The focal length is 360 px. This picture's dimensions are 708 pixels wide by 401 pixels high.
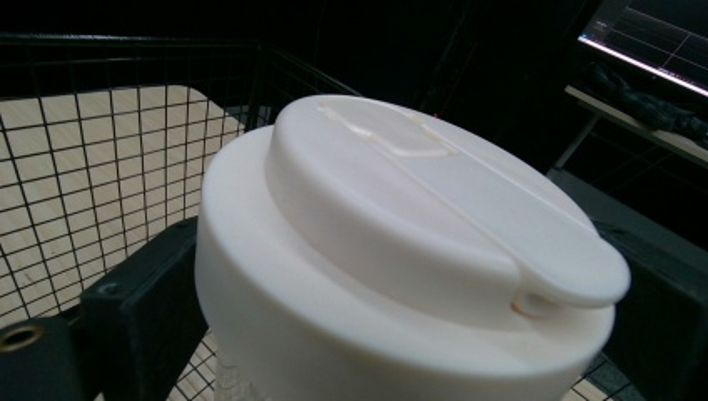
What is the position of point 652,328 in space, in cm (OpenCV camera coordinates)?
(5.5, 2.4, 6.7)

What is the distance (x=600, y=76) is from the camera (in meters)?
1.09

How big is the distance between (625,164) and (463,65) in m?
0.80

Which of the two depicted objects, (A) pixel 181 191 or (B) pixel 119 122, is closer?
(A) pixel 181 191

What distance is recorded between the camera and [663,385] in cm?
6.4

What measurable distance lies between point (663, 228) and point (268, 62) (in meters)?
1.85

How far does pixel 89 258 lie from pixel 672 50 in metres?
1.76

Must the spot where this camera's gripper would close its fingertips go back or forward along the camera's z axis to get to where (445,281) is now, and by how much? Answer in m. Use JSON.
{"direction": "back", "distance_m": 0.062}

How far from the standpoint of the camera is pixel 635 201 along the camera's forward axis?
4.971 ft

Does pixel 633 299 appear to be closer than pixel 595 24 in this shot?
Yes

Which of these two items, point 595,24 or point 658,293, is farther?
point 595,24

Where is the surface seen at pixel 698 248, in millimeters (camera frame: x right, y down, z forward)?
(1381, 191, 1443)

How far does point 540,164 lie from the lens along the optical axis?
163.7 cm

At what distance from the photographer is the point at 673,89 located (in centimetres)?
130.3

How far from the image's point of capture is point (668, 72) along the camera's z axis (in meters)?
1.30

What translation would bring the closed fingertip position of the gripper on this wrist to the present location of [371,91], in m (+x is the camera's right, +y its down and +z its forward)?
(0.066, -0.459, 1.393)

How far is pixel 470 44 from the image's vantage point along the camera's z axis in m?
1.39

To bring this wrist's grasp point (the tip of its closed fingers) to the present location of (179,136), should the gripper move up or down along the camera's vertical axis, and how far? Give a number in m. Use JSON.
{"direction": "up", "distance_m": 0.076}

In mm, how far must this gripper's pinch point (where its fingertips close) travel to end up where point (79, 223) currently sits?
266

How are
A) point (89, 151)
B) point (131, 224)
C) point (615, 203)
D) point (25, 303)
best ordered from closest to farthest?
point (25, 303), point (131, 224), point (89, 151), point (615, 203)

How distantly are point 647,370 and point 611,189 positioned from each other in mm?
1824

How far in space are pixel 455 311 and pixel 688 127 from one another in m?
1.43

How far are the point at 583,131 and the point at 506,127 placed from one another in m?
0.39

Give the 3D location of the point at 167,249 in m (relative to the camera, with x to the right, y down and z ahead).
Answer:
(-0.035, 0.009, 0.069)

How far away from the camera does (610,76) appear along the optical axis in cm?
108.9

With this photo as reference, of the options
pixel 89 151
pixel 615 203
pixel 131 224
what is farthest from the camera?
pixel 615 203

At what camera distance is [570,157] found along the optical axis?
5.230 ft
